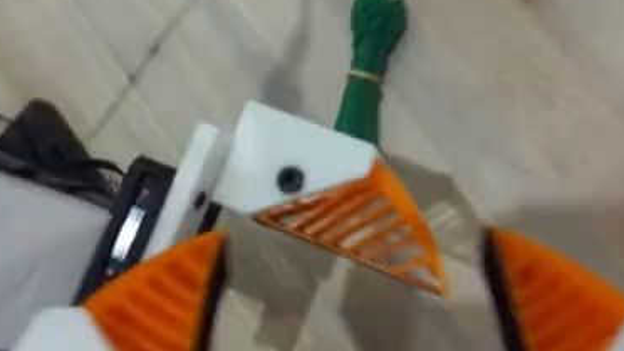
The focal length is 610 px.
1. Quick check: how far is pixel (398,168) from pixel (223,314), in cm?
Just about 15.5 cm.
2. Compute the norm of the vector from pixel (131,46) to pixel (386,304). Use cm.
My estimate is 25.3 cm.
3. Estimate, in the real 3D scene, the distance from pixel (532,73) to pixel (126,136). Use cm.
~27.7 cm
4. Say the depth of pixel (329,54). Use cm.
Its depth is about 39.9 cm.
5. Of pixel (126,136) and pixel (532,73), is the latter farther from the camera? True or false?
False
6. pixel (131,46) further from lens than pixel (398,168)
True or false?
True
